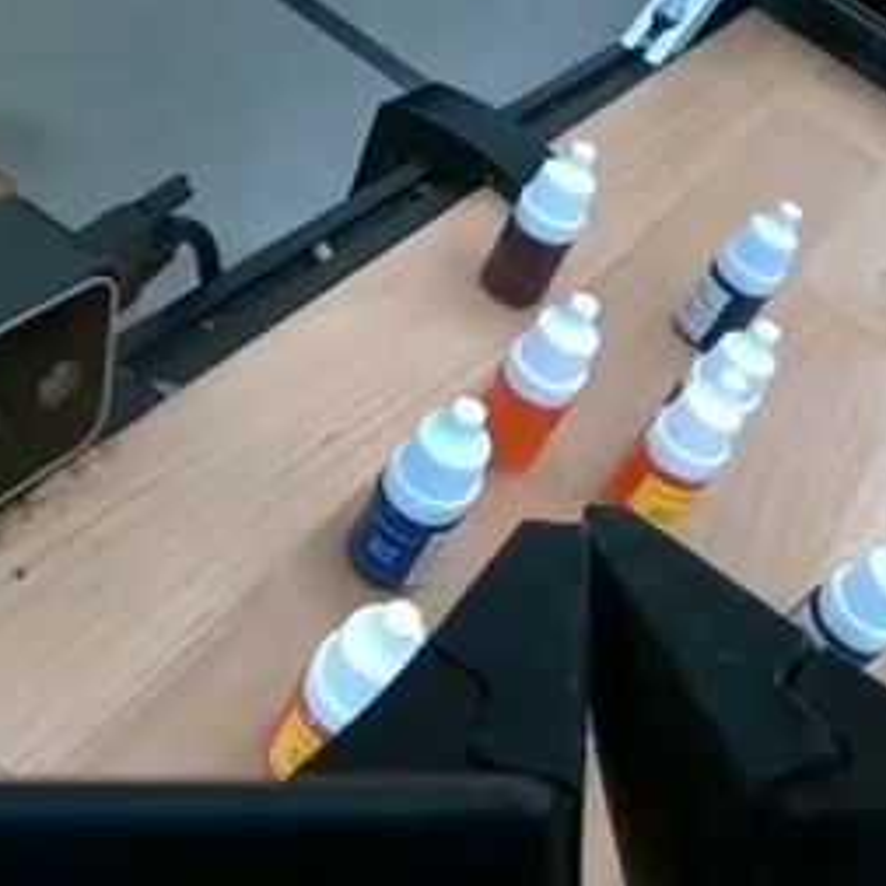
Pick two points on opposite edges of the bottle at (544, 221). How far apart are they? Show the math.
Actual size ≈ 4.9 cm
Endpoints: (502, 302), (586, 145)
Apparent size = sqrt((586 - 502)^2 + (302 - 145)^2) = 178 px
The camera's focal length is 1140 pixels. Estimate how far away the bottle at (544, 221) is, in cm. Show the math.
Distance = focal length * actual size / apparent size = 1140 * 4.9 / 178 = 31.4 cm
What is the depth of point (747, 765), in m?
0.06
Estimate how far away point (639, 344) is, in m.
0.32
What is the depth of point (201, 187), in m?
1.53
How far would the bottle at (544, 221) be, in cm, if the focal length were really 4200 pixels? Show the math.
Distance = focal length * actual size / apparent size = 4200 * 4.9 / 178 = 115.6 cm
